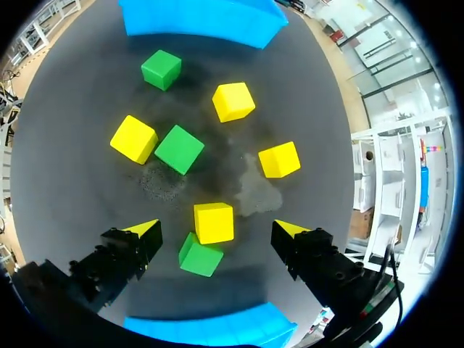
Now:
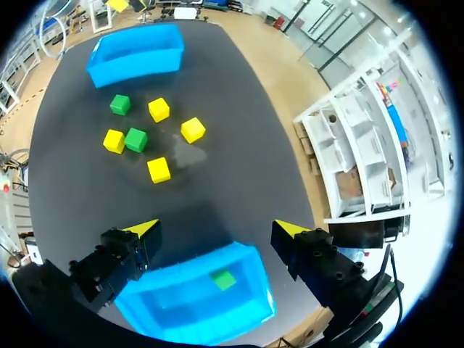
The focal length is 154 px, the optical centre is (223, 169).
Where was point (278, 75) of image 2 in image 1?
hidden
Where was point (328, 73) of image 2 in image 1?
[369, 102]
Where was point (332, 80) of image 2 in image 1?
[371, 111]
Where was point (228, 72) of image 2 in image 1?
[319, 80]
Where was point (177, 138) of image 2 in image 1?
[250, 162]
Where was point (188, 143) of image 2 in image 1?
[266, 176]
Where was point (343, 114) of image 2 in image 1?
[380, 155]
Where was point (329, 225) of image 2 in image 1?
hidden
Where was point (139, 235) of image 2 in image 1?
on the gripper
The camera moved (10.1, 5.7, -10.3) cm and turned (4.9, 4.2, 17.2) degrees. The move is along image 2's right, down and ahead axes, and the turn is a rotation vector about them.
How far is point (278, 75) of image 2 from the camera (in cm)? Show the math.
Match in image 1: hidden, so can't triangulate
Estimated depth ~ 153.5 cm
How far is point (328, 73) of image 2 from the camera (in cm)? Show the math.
Match in image 1: (369, 102)
Lens distortion: too large to triangulate
Estimated depth ~ 201.4 cm
